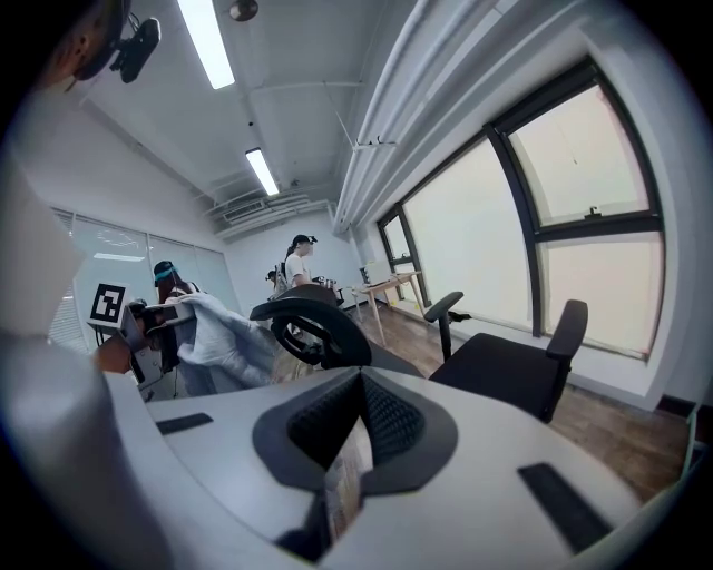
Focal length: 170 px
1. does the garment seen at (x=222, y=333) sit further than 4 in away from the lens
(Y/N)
Y
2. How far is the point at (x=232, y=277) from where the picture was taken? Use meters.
It's about 3.460 m away.
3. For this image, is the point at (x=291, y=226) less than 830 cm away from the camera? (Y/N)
Y
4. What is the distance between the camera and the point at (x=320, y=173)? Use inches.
I'd estimate 123.7 in.
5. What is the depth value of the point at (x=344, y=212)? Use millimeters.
About 2746 mm.
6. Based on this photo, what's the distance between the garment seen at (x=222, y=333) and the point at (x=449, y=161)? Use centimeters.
Looks like 193.8 cm.
